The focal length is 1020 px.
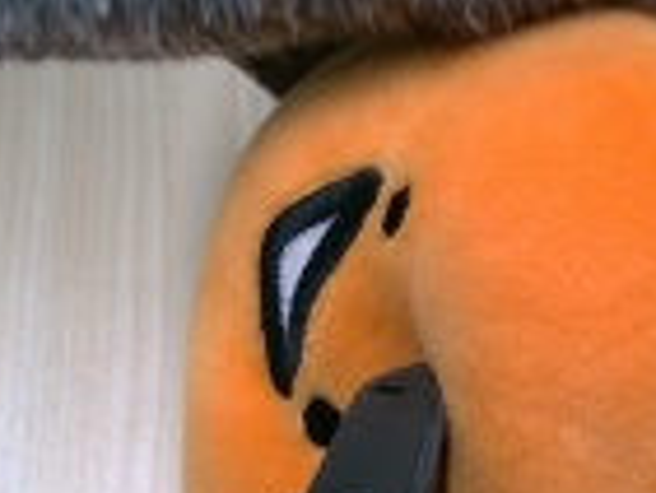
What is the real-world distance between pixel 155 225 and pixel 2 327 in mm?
41

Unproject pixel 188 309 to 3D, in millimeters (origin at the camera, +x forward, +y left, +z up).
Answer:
(229, 29, -14)

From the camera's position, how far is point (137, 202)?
0.251m

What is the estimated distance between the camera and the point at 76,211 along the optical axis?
0.249 metres

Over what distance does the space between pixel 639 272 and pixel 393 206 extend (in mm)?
26

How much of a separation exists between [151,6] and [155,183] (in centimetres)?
12.0

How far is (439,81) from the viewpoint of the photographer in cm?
9.8

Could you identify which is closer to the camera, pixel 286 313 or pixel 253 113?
pixel 286 313

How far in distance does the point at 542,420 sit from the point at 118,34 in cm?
8.7

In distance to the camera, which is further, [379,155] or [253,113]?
[253,113]

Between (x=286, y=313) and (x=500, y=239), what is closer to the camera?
(x=500, y=239)

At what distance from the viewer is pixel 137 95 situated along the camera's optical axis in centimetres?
27.9

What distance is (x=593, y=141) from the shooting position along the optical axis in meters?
0.082

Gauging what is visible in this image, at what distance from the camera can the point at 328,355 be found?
3.88 inches

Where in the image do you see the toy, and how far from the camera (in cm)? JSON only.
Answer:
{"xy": [649, 276], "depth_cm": 7.7}

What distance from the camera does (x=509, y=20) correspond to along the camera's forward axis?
96mm

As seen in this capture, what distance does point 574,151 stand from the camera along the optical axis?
82mm

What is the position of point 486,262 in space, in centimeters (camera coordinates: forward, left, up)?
(8.2, -1.3, -0.1)
